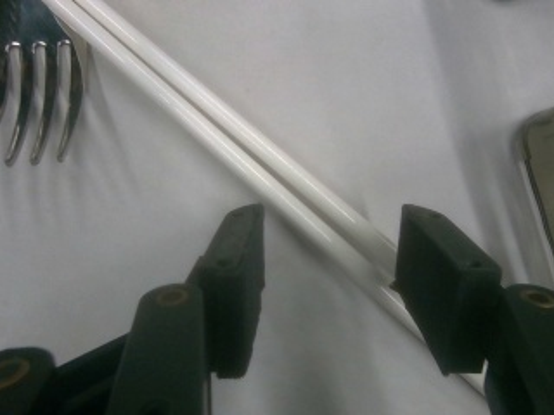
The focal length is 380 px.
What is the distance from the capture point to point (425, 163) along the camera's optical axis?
0.404ft

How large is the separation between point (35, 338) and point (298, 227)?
0.258 feet

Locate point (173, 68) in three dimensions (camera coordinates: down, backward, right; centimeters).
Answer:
(-4.2, -11.4, -3.1)

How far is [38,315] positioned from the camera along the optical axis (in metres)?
0.106

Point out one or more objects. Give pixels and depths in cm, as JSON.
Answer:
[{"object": "white chopsticks", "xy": [277, 185], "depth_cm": 11.6}, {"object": "fork", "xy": [25, 85], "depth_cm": 10.7}]

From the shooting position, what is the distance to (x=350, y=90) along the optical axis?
12.1cm

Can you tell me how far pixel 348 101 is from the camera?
121mm

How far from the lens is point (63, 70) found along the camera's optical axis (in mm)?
109

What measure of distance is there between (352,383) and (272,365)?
26 millimetres

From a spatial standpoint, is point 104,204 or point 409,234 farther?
point 104,204

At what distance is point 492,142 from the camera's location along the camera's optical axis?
0.127 metres

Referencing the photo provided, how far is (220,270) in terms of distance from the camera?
0.221ft

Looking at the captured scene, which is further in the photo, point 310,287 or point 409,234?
point 310,287

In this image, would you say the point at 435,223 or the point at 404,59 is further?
the point at 404,59

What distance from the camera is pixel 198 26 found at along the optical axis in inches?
4.58

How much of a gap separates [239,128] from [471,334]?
0.270ft

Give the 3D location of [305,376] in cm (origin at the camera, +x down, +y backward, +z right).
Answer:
(5.1, -11.3, 0.9)
